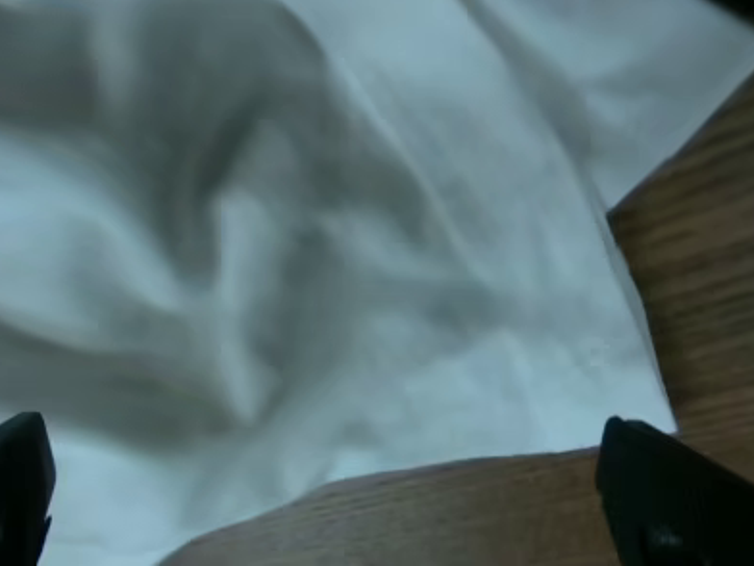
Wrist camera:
Looking through the camera, the white cloth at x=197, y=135 is about 0.137 metres away.
The up/down offset of the white cloth from the tool axis, in the end effector's frame, is 0.031 metres up.
With respect to the gripper tips, the lateral displacement of the white cloth is 0.031 metres to the left.
